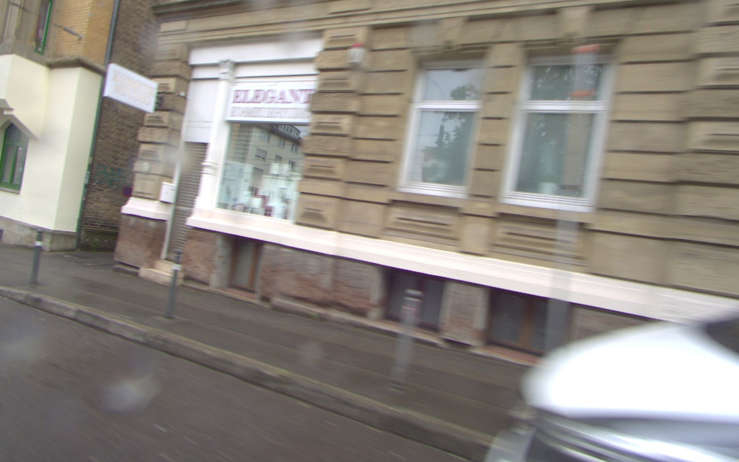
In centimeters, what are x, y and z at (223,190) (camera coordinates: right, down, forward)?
(-294, -79, 846)

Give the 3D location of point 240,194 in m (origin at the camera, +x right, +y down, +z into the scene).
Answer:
(-2.63, -0.72, 8.55)

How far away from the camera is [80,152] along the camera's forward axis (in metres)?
10.9

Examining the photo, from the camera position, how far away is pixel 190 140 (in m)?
8.89

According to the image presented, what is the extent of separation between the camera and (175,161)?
8.92m

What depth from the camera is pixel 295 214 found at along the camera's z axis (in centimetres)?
713

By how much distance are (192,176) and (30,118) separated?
541cm

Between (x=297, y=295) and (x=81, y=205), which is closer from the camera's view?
(x=297, y=295)

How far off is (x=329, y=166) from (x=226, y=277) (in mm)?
3178

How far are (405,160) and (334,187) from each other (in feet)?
3.93

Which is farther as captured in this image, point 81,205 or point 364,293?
point 81,205

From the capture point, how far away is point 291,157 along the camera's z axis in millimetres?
11646

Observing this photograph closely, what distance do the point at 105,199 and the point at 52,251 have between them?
6.02 feet

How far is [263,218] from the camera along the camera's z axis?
771 cm

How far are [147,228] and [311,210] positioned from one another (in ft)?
13.3

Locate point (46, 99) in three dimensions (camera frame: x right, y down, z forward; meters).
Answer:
(-8.56, -3.33, 11.28)

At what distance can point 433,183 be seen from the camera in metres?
6.49

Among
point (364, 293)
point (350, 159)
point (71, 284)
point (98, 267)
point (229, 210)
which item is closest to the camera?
point (364, 293)

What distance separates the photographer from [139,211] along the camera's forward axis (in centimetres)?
883

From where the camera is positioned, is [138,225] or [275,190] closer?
[275,190]

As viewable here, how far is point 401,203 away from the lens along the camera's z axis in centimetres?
633

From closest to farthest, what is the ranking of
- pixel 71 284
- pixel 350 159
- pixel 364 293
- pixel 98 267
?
1. pixel 364 293
2. pixel 350 159
3. pixel 71 284
4. pixel 98 267

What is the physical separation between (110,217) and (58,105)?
117 inches
